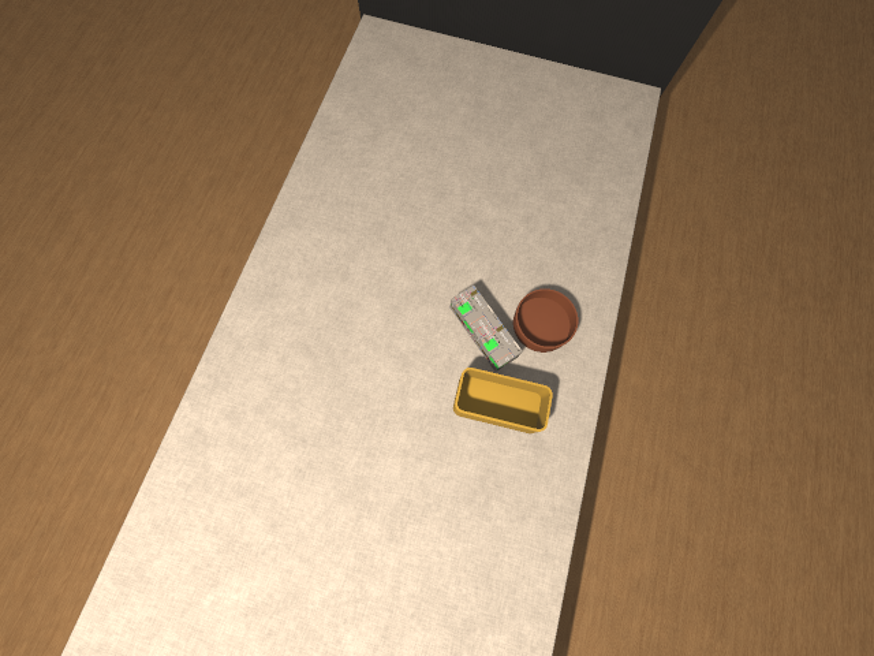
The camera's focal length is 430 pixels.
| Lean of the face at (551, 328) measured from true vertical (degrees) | 90 |
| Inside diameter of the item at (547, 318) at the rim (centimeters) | 12.8 |
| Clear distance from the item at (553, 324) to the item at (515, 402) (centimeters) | 8.4 |
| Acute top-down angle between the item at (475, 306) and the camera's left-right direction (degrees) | 57 |
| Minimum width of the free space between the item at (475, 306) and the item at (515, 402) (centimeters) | 1.9 |
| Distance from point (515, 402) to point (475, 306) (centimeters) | 22.2 |
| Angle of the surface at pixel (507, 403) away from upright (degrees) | 90 |
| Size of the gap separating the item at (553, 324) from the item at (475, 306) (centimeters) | 2.4 |
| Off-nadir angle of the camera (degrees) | 17 |
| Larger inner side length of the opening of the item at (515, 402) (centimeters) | 17.6 |
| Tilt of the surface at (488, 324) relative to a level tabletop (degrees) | 0 |
